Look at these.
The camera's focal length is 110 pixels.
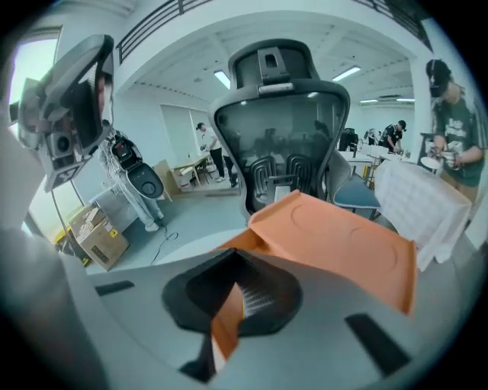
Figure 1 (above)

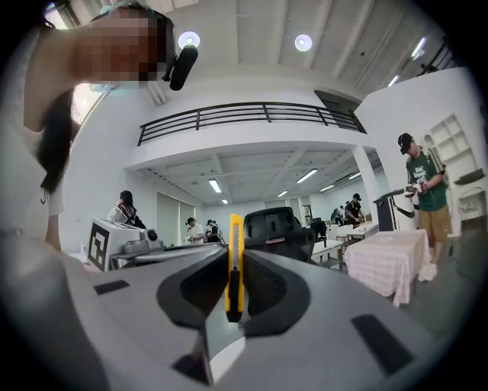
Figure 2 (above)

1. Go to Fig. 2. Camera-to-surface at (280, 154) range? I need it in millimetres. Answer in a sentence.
The surface at (280, 154) sits 2604 millimeters from the camera.
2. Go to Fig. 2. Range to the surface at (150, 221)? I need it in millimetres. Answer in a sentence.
The distance between the camera and the surface at (150, 221) comes out to 2511 millimeters.
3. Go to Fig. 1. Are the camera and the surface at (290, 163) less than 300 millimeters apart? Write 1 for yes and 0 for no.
0
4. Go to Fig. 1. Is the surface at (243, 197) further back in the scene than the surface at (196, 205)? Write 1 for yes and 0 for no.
0
